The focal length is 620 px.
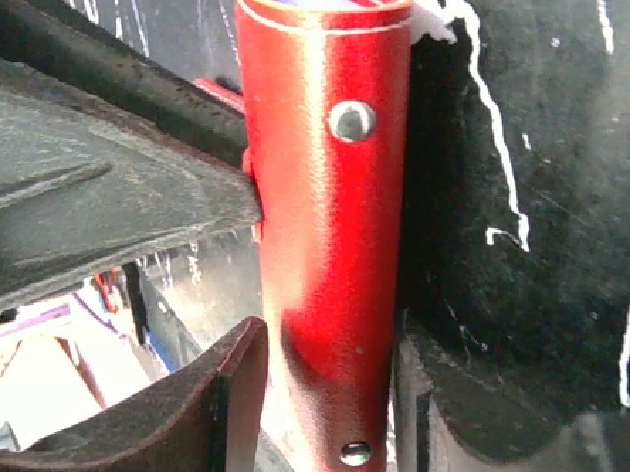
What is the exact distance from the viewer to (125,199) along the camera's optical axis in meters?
0.14

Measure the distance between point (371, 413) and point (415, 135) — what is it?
0.06 m

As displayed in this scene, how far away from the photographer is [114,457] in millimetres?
62

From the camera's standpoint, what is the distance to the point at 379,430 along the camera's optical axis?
0.14 m

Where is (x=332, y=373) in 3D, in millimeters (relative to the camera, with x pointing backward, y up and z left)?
(-133, -30, -4)

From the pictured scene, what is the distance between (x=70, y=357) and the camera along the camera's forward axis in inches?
34.83

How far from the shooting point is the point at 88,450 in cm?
6.9

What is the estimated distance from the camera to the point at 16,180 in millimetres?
141

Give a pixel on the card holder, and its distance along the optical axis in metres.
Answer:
[331,193], 0.109 metres

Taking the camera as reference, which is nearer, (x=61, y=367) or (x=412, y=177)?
(x=412, y=177)

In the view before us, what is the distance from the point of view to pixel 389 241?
4.75 inches

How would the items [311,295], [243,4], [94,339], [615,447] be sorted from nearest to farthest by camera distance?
[615,447], [243,4], [311,295], [94,339]

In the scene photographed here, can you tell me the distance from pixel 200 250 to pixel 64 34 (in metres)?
0.13

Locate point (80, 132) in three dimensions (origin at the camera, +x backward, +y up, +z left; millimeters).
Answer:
(-134, 22, 49)

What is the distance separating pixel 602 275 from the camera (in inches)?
3.83

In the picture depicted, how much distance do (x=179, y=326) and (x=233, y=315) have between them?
0.348ft
